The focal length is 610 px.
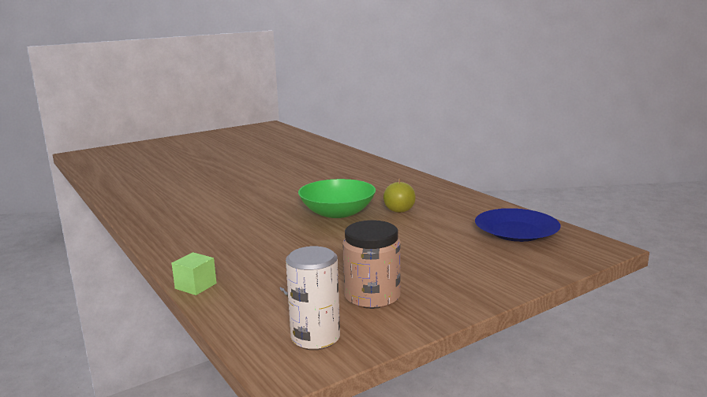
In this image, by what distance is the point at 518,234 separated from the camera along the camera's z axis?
113.5 cm

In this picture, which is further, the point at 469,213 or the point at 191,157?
the point at 191,157

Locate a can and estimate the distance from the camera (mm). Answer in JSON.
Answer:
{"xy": [313, 297], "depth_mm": 768}

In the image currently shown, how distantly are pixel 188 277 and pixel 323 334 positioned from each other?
0.892 feet

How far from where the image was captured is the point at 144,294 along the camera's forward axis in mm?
2072

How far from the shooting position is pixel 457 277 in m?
0.984

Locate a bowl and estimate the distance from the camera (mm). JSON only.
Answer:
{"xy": [337, 194], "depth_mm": 1331}

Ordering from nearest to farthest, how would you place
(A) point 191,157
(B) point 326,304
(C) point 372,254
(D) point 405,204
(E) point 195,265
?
(B) point 326,304, (C) point 372,254, (E) point 195,265, (D) point 405,204, (A) point 191,157

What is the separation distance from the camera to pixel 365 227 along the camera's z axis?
902 millimetres

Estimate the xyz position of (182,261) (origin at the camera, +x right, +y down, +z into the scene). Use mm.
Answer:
(-266, 99, 957)

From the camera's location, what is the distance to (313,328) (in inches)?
30.81

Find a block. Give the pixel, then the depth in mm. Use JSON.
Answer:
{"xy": [194, 273], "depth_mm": 937}

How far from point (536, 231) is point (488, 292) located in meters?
0.263

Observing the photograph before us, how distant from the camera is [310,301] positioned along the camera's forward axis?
769 mm

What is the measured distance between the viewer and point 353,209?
3.989 feet

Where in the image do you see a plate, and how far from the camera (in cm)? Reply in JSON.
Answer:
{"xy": [518, 224], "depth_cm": 118.3}

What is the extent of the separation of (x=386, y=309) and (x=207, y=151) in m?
1.050

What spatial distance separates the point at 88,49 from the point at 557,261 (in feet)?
4.735

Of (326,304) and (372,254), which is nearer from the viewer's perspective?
(326,304)

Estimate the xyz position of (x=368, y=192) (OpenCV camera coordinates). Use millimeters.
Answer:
(32, -12, 1293)

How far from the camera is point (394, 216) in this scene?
4.103 ft
